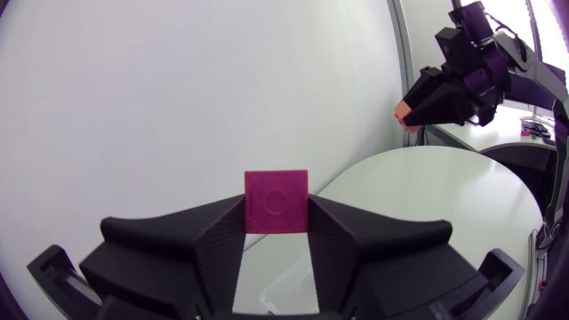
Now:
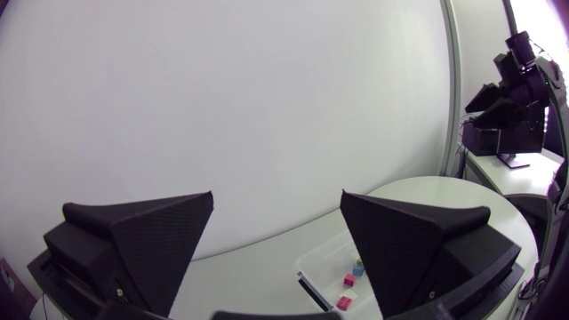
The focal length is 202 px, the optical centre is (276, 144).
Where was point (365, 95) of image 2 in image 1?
[306, 71]
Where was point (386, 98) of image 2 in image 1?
[330, 72]
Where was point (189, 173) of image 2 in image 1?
[109, 204]
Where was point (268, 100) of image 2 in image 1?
[183, 93]
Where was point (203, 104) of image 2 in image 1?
[105, 113]
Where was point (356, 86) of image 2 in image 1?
[292, 62]
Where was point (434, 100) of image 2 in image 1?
[381, 70]
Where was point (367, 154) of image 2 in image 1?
[319, 139]
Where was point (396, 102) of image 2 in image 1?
[342, 76]
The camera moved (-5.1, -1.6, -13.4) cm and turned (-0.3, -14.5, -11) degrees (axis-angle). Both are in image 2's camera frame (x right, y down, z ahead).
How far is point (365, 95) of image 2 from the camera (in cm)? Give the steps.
Match in image 1: (306, 71)
Lens distortion: too large to triangulate
Depth ~ 73.2 cm
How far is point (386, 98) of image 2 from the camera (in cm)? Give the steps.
Match in image 1: (330, 72)
Lens distortion: too large to triangulate
Depth ~ 78.7 cm
